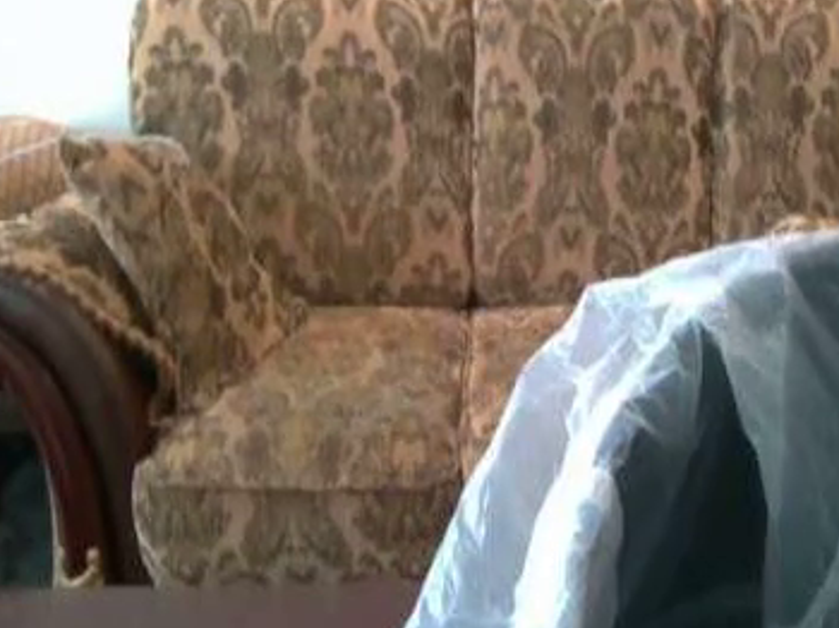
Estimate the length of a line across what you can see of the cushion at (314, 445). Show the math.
Real span: about 49.1 cm
Opposite edges: (157, 445), (456, 445)
Span in the image = 456 - 157 = 299 px
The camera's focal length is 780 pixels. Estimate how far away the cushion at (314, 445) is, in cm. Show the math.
Distance from the camera = focal length * real span / span in the image = 780 * 49.1 / 299 = 128.1 cm
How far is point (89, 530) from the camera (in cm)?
129.8
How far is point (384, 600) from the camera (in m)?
0.86
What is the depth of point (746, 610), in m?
0.25
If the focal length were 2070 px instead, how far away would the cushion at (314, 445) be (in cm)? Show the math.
Distance from the camera = focal length * real span / span in the image = 2070 * 49.1 / 299 = 339.9 cm
